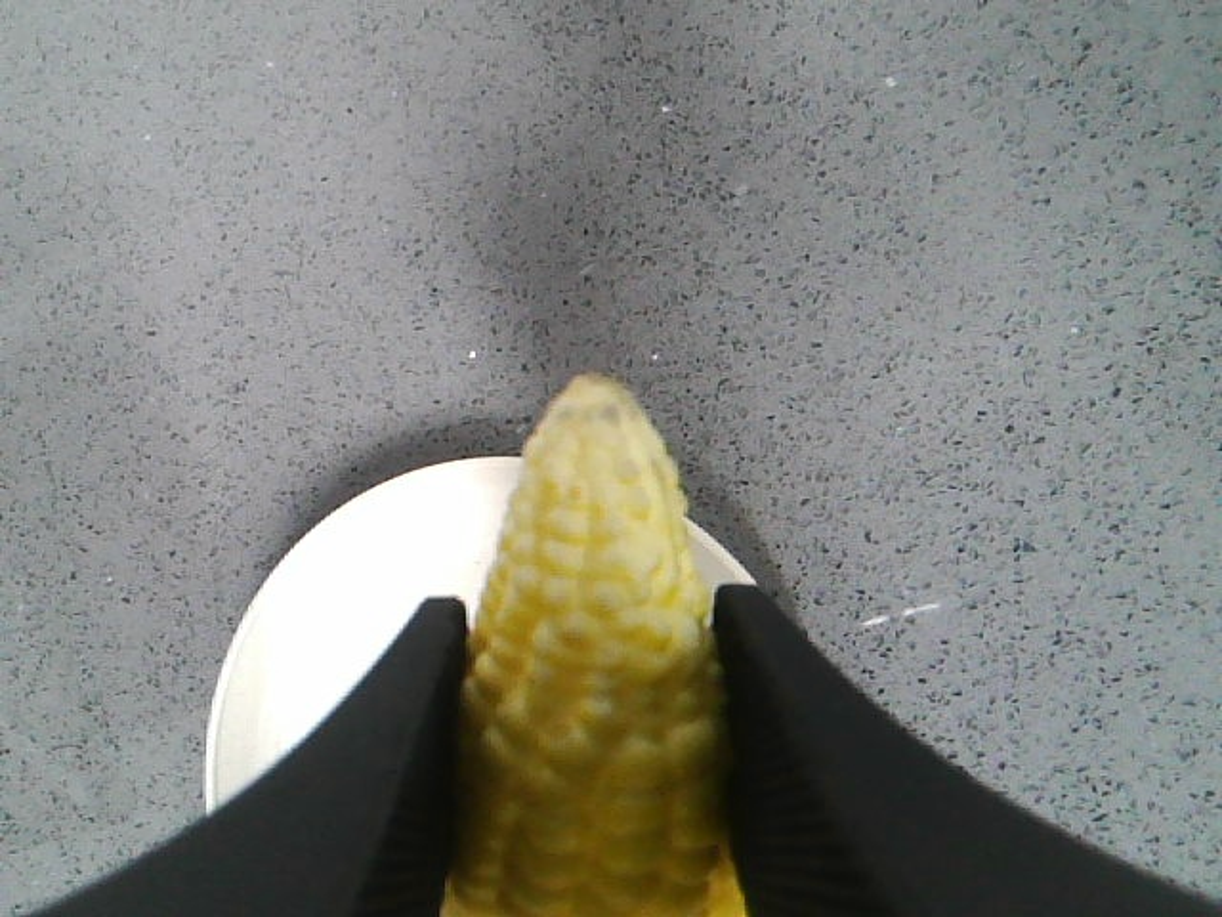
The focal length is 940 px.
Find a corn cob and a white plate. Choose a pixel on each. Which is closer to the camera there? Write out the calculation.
Corn cob: pixel (592, 730), depth: about 8.8 cm
White plate: pixel (413, 539), depth: about 28.7 cm
Comparison: 8.8 < 28.7
Closer to the camera: corn cob
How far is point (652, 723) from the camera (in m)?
0.084
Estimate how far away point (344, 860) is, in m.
0.063
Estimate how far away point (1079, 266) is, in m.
0.265
